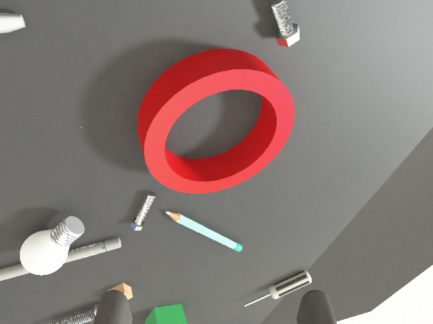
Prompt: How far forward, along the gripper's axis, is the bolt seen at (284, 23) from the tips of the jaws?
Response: 5 inches

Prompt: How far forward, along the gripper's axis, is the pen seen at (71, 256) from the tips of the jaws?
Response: 4 inches

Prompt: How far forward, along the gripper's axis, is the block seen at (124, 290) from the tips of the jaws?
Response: 5 inches

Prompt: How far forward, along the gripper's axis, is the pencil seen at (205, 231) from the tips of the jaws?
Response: 6 inches

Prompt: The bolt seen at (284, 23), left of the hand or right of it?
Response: right

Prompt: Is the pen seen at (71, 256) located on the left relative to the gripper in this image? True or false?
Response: true

